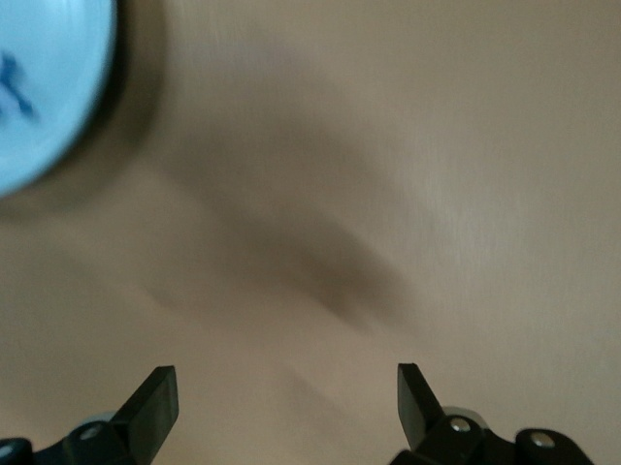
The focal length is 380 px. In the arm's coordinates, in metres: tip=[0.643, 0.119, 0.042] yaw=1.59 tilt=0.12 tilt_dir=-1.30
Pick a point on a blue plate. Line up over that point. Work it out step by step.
Blue plate: at (56, 43)
Where the gripper would land: (302, 327)
Offset right in the image ~ -0.126 m
Offset up in the image ~ 0.155 m
Image right, in the arm's axes = (cos(yaw), sin(yaw)) = (cos(1.59), sin(1.59)) = (-0.019, 1.000)
Image up, in the arm's axes = (-sin(yaw), cos(yaw)) = (-1.000, -0.019)
Move = offset right * image right + offset up * image up = -0.126 * (-0.019, 1.000) + 0.155 * (-1.000, -0.019) = (-0.153, -0.129) m
Goal = tip + move = (0.643, 0.119) + (-0.153, -0.129) = (0.490, -0.010) m
Distance to move = sqrt((-0.153)**2 + (-0.129)**2) = 0.200 m
Already lined up (within 0.02 m)? 0.200 >= 0.02, so no
